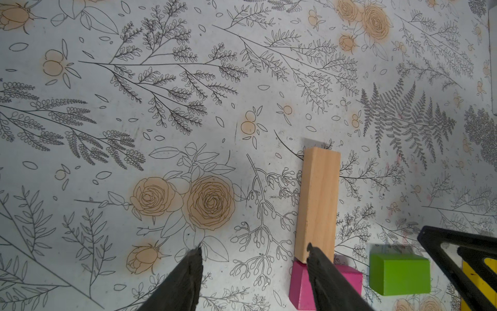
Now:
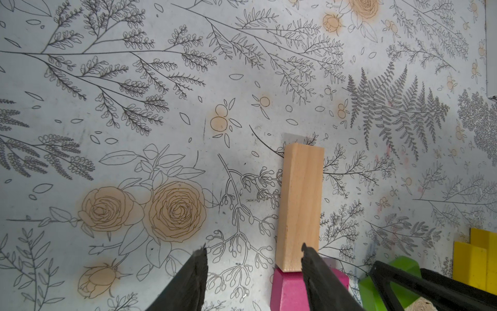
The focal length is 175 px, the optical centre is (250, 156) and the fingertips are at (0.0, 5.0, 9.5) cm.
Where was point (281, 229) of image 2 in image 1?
[300, 225]
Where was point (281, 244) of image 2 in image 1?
[300, 239]
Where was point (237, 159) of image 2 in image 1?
[263, 159]
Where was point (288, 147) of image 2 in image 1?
[308, 151]
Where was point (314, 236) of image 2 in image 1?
[331, 233]
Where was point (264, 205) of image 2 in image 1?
[285, 202]
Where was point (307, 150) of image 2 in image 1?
[325, 153]
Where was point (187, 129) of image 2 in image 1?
[221, 131]
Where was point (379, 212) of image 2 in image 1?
[390, 216]
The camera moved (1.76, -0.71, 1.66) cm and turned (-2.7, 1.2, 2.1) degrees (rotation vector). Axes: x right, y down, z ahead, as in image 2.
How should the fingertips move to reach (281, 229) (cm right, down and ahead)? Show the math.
Same point in image 1: (300, 225)
Lens distortion: small
Corrected for the turn = (300, 225) rotated by (2.7, -1.2, -2.1) degrees = (298, 214)
Disparity in x = 298 - 281 = 17 px
Pixels from centre = 298 - 250 = 48 px
Depth = (focal length · move right - pixels from centre · move ahead) / disparity = (175 · 1.76 - 48 · 1.66) / 17 = (308 - 79.68) / 17 = 228.32 / 17 = 13.4 cm
Right of the camera ≈ 2.3 cm
Down from the camera ≈ 5.2 cm
From the fingertips = (right, down, depth) - fingertips = (2.3, 5.2, 13.4) - (0.0, 5.0, 9.5) = (2.3, 0.2, 3.9) cm
Is that point where the fingertips would close? no
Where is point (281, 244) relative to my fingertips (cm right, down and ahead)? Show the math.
Same point in image 1: (300, 239)
Lens distortion: small
Corrected for the turn = (300, 239) rotated by (2.7, -1.2, -2.1) degrees = (298, 227)
Disparity in x = 298 - 281 = 17 px
Pixels from centre = 298 - 250 = 48 px
Depth = (focal length · move right - pixels from centre · move ahead) / disparity = (175 · 1.76 - 48 · 1.66) / 17 = (308 - 79.68) / 17 = 228.32 / 17 = 13.4 cm
Right of the camera ≈ 2.4 cm
Down from the camera ≈ 6.3 cm
From the fingertips = (right, down, depth) - fingertips = (2.4, 6.3, 13.4) - (0.0, 5.0, 9.5) = (2.4, 1.3, 3.9) cm
Is that point where the fingertips would close? no
